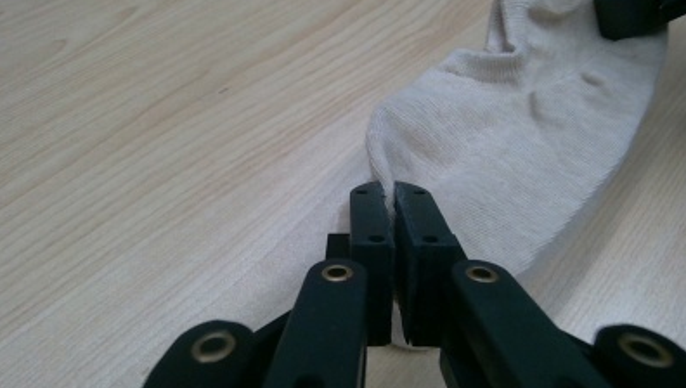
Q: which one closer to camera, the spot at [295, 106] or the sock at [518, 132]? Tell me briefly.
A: The sock at [518, 132] is closest.
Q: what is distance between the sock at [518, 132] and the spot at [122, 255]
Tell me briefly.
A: I'd say 0.174 m.
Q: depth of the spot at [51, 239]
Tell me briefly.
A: Approximately 0.169 m.
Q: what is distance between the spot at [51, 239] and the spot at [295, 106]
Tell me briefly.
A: About 0.130 m.
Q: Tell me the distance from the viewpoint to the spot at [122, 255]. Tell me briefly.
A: Looks like 0.164 m.
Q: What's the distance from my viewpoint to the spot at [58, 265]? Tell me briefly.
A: Depth: 0.162 m.
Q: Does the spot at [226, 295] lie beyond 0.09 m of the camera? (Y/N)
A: Y
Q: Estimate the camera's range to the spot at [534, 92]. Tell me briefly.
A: Maybe 0.160 m.
